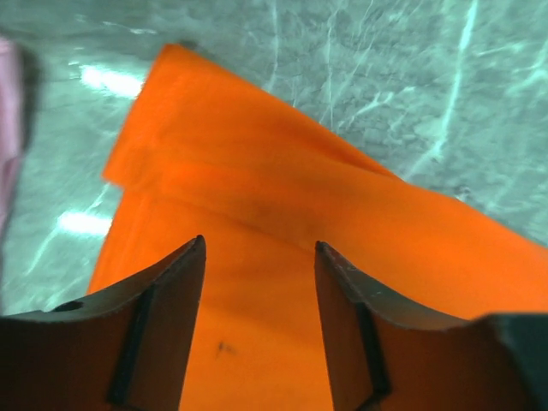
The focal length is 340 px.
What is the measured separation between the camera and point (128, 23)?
18.3 cm

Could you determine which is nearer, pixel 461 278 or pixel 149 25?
pixel 149 25

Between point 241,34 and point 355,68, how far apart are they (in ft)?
0.238

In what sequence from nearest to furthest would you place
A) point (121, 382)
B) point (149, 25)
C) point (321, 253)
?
point (121, 382)
point (321, 253)
point (149, 25)

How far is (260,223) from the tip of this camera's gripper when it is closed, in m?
0.071

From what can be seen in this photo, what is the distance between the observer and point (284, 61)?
201 millimetres

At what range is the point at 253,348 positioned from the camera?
0.791ft

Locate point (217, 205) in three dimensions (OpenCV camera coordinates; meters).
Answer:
(-0.035, -0.001, 0.213)

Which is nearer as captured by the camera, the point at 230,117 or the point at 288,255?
the point at 230,117

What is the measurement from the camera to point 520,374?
0.031 meters

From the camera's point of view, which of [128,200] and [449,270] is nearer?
[128,200]

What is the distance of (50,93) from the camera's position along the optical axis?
0.185m

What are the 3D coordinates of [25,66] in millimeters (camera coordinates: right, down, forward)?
(-134, -77, 180)

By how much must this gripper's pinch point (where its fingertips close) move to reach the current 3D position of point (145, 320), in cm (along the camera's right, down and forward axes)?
(-2.5, 1.0, -6.7)

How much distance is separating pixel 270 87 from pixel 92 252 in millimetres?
151

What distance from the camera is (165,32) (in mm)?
187

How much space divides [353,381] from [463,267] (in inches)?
8.39

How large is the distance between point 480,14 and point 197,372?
30.8cm

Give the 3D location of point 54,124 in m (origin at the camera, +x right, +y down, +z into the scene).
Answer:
(-0.124, -0.047, 0.189)

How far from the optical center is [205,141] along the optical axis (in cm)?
19.9

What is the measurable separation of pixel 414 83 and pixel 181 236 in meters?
0.181

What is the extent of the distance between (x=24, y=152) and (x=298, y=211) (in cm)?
16.5

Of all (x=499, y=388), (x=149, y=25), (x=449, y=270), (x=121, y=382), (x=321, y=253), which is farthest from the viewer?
(x=449, y=270)

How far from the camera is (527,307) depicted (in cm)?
27.2

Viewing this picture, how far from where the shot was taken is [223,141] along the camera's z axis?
201mm

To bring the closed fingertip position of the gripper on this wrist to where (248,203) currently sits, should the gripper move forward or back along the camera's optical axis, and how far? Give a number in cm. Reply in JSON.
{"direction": "forward", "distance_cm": 6.6}

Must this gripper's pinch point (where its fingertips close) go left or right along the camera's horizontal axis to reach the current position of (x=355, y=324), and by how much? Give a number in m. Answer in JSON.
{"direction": "right", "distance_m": 0.025}
